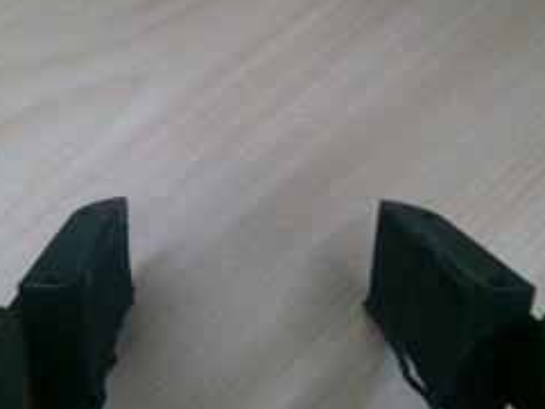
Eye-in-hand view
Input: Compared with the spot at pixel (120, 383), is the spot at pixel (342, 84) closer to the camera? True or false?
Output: False.
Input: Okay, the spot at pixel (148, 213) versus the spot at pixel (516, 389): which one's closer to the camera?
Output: The spot at pixel (516, 389).
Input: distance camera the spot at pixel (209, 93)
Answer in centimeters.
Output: 13.6 cm.
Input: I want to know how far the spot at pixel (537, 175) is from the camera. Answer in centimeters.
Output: 13.6 cm.
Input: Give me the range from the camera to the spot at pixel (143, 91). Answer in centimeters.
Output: 13.4 cm.
